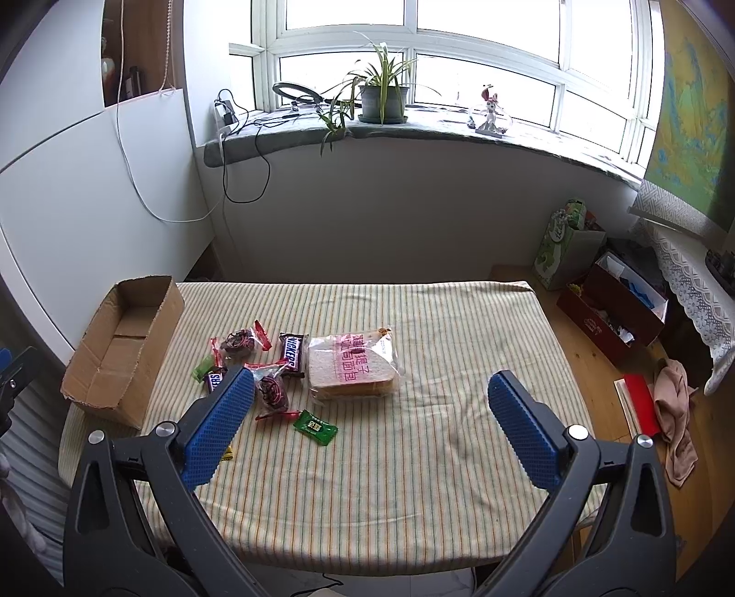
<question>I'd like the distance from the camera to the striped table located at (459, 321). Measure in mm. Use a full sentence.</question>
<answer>The striped table located at (459, 321) lies at roughly 405 mm from the camera.</answer>
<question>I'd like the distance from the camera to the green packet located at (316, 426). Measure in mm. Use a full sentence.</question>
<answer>The green packet located at (316, 426) lies at roughly 284 mm from the camera.</answer>
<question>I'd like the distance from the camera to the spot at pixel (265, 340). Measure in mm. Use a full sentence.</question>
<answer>The spot at pixel (265, 340) lies at roughly 356 mm from the camera.</answer>
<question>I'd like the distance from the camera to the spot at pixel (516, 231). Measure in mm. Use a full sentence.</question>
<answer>The spot at pixel (516, 231) lies at roughly 790 mm from the camera.</answer>
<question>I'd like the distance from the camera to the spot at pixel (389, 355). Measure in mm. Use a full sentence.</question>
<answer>The spot at pixel (389, 355) lies at roughly 316 mm from the camera.</answer>
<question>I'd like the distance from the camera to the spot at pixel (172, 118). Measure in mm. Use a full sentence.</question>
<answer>The spot at pixel (172, 118) lies at roughly 490 mm from the camera.</answer>
